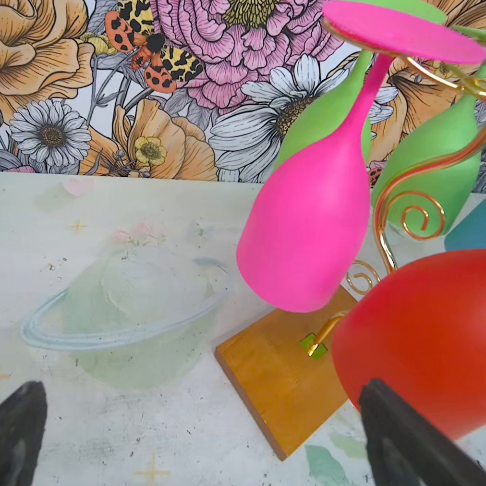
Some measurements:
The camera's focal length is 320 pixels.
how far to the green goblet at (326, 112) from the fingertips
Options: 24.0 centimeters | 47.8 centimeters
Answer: 24.0 centimeters
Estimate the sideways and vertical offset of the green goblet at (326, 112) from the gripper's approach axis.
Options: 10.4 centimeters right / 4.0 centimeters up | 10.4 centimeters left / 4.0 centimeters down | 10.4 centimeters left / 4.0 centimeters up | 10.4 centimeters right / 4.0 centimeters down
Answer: 10.4 centimeters right / 4.0 centimeters up
